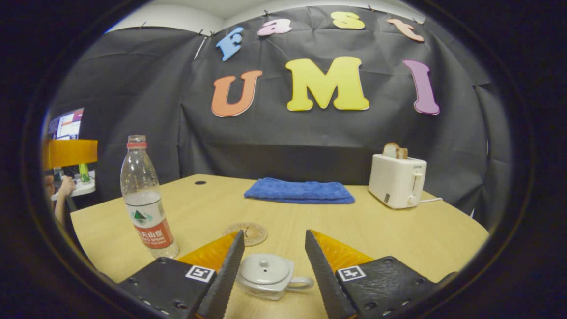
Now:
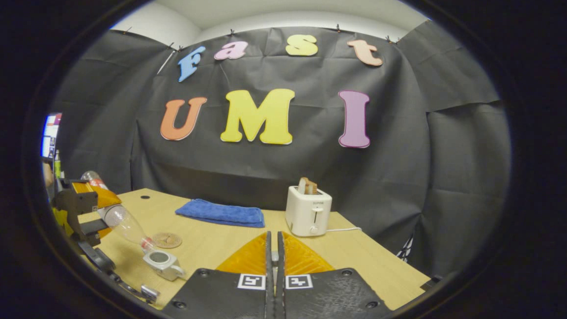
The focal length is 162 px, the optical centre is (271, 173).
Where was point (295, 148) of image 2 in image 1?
[372, 114]
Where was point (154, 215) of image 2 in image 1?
[217, 202]
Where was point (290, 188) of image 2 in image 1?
[375, 156]
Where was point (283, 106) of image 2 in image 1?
[352, 72]
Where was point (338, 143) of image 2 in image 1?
[414, 109]
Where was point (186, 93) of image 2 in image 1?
[235, 69]
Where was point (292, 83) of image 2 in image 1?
[354, 52]
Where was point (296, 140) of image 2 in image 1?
[373, 105]
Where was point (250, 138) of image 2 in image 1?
[322, 105]
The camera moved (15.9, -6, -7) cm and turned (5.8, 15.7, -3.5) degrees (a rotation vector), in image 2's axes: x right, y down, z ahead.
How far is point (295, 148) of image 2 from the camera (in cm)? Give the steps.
In image 1: (372, 114)
Lens distortion: too large to triangulate
Depth: about 70.2 cm
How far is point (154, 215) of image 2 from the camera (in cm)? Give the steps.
In image 1: (217, 202)
Lens distortion: too large to triangulate
Depth: about 52.4 cm
